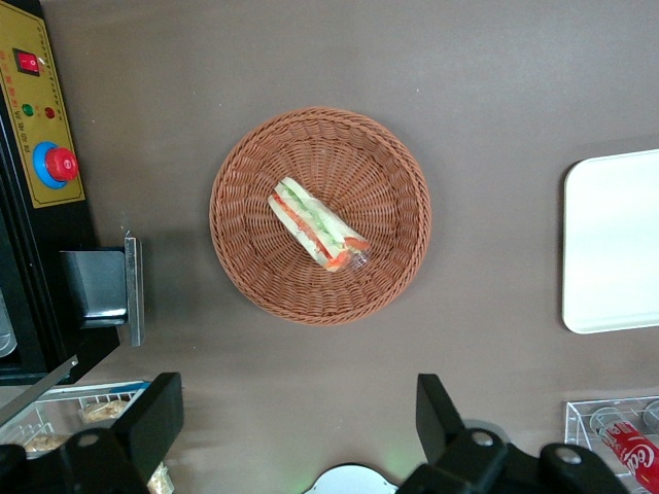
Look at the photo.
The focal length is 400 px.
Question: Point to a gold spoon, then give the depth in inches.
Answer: no gold spoon in view

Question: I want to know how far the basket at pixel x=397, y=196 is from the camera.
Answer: about 21.6 in

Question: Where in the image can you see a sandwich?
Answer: x=315, y=223

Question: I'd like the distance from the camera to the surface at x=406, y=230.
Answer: about 21.8 in

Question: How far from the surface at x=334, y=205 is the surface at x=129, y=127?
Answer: about 12.1 in

